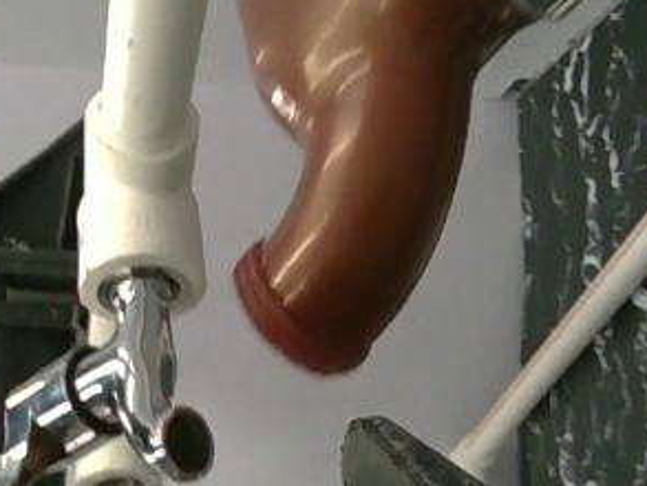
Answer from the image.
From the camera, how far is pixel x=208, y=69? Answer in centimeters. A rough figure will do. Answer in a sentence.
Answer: The range from the camera to pixel x=208, y=69 is 92 centimeters.
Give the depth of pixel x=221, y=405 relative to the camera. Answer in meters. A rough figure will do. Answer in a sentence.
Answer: The distance between the lens and pixel x=221, y=405 is 0.87 meters.
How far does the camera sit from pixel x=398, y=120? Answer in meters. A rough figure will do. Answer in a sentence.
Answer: From where the picture was taken, pixel x=398, y=120 is about 0.11 meters away.
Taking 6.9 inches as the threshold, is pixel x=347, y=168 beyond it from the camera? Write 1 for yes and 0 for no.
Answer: 0
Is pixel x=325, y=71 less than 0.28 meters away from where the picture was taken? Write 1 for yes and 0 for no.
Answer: 1
